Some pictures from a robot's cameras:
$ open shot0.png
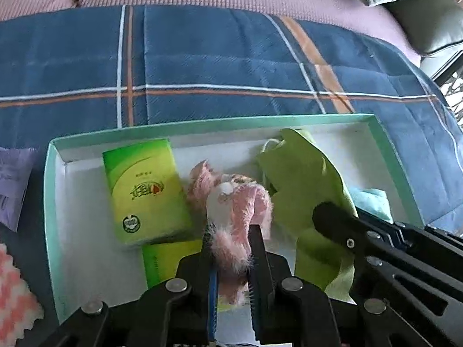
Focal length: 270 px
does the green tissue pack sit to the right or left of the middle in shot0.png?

Left.

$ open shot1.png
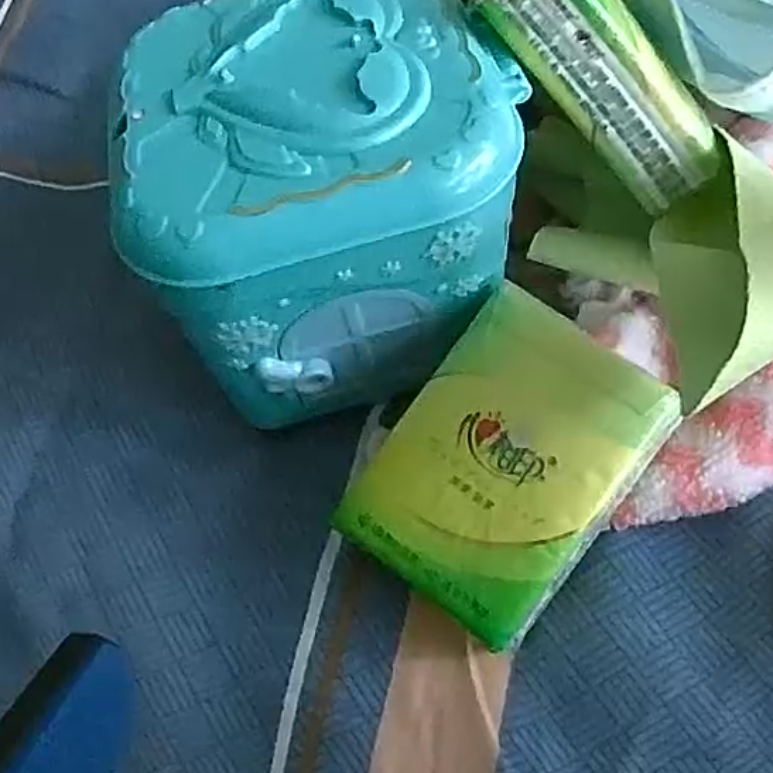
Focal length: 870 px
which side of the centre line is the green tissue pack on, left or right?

Right.

